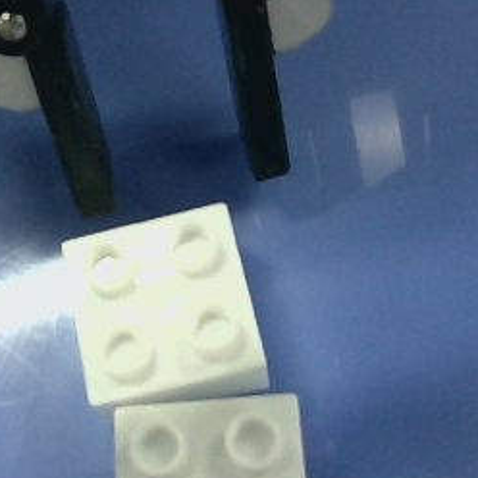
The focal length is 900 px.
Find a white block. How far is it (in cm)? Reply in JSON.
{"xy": [164, 307], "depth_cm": 15.6}
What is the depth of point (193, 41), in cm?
20.1
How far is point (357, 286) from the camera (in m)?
0.176
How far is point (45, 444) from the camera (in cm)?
17.2
